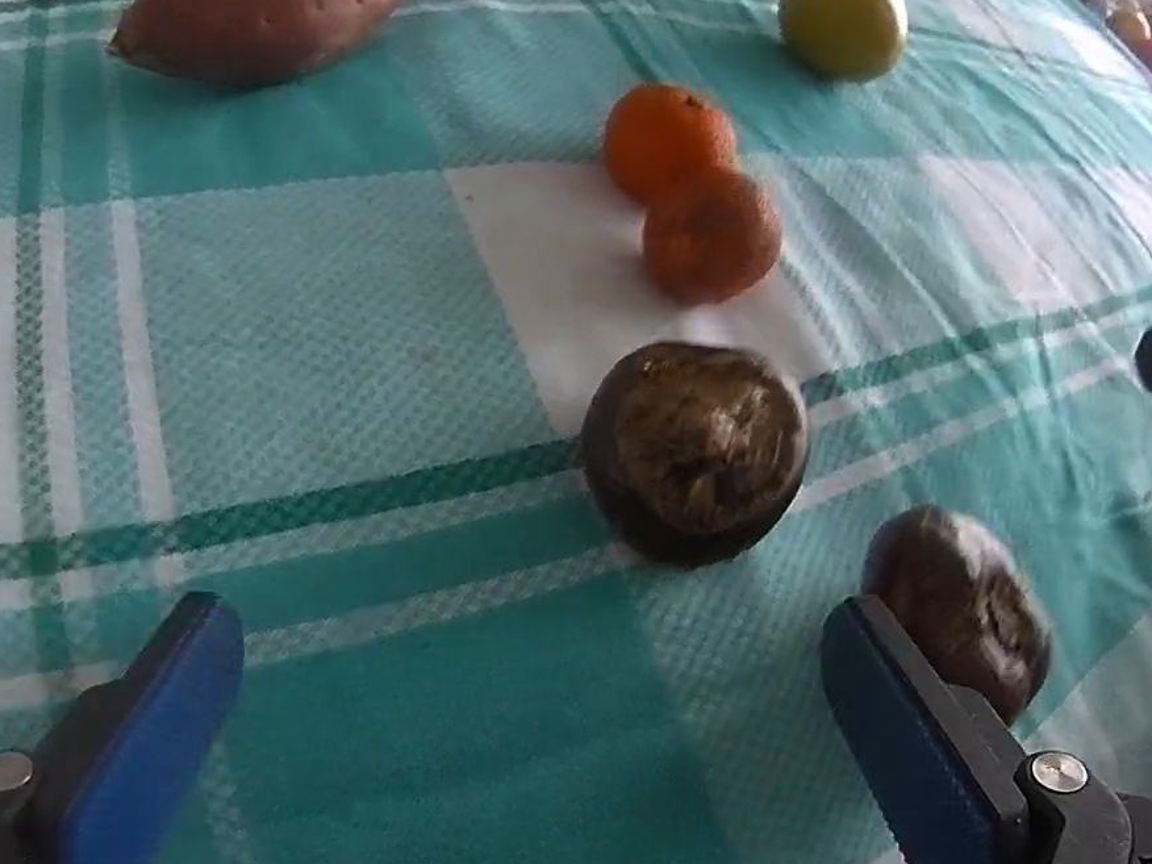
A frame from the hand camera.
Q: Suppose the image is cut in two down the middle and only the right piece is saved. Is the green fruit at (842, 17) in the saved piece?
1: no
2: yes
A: 2
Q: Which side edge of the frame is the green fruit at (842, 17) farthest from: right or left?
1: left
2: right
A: 1
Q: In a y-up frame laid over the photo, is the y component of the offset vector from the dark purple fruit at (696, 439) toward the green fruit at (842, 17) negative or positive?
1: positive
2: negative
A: 1
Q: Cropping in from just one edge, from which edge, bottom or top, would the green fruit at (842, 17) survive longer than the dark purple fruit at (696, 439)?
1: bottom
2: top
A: 1
